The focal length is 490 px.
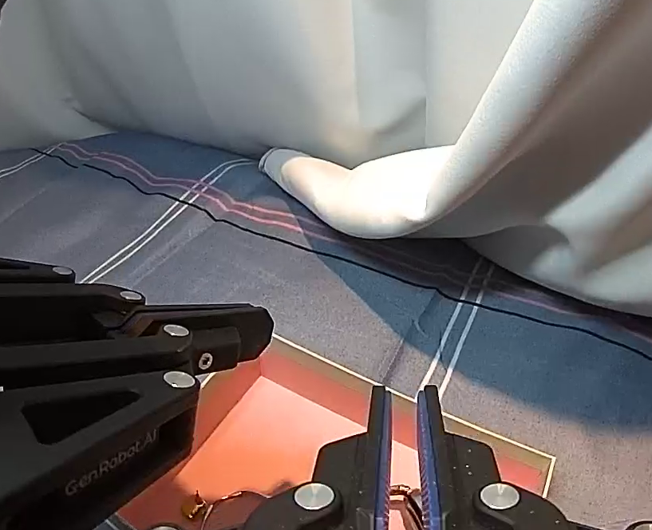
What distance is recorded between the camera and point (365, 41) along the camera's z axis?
0.397 meters

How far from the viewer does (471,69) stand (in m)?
0.305

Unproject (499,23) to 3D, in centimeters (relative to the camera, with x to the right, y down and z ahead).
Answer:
(10.2, -15.0, 26.3)

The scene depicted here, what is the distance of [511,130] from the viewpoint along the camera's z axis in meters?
0.210

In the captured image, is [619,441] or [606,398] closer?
[619,441]

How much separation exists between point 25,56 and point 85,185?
8.36 inches

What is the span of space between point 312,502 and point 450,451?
3.3 centimetres

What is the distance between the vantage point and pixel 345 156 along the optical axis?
482mm

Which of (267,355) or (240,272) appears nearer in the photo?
(267,355)

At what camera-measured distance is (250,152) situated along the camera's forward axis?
56.9 centimetres

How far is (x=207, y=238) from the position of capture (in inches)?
18.51

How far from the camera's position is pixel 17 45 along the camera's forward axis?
505 mm

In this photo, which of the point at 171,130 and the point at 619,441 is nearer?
the point at 619,441

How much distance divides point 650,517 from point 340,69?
0.429 metres

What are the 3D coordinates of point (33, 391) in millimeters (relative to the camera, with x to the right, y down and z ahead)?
(-55, 22, 76)

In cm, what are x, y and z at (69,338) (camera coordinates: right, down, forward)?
(-7.7, 2.1, 13.1)

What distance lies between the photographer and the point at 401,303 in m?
0.394

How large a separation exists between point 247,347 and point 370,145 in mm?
343

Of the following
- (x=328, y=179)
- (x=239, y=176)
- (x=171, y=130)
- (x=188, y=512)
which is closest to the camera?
(x=188, y=512)

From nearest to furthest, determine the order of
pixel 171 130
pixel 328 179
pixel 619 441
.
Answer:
pixel 619 441, pixel 328 179, pixel 171 130

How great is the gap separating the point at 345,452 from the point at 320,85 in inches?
15.37

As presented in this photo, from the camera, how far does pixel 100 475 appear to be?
0.077 m

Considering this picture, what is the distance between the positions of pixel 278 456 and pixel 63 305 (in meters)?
0.200
